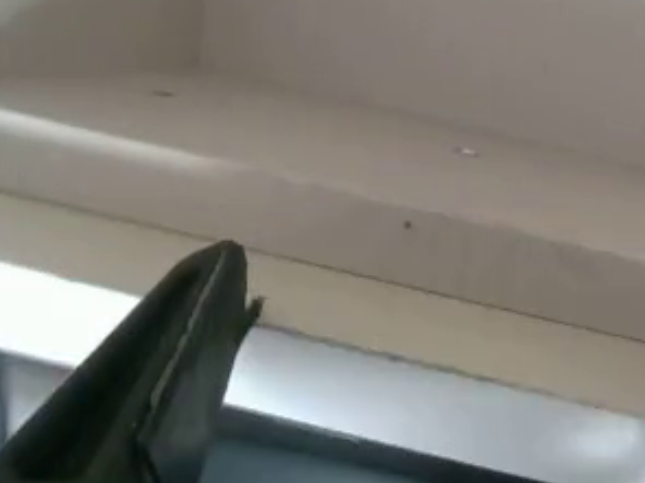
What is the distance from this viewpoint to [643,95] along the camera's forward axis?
0.247m

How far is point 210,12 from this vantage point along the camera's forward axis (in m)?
0.294

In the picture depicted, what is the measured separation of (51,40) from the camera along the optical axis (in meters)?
0.216

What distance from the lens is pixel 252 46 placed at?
29.2 cm

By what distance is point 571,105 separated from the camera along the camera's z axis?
257mm

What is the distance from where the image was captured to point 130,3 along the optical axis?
0.817ft

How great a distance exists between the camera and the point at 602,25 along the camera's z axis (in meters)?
0.246

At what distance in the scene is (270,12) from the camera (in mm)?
286
